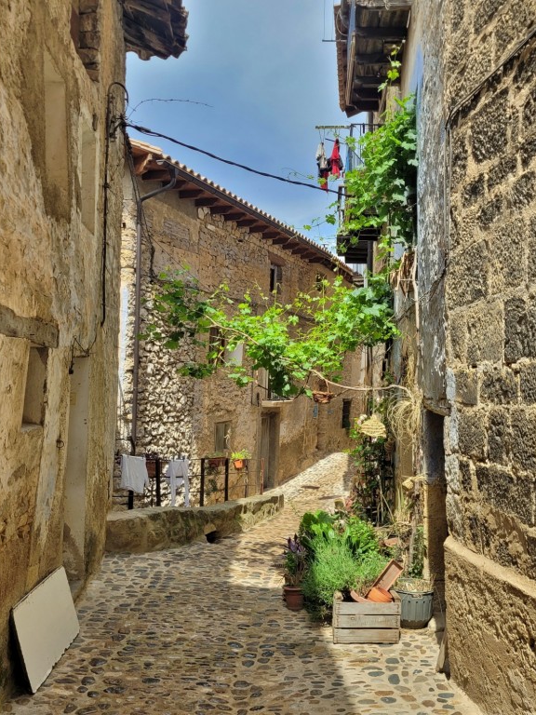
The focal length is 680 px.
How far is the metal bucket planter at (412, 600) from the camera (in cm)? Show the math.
Endpoints: (414, 577), (414, 629)
Actual span ≈ 39.0 cm
Span in the image = 629 − 577 = 52 px
Depth = focal length × actual span ÷ span in the image = 680 × 39.0 ÷ 52 = 510.0 cm
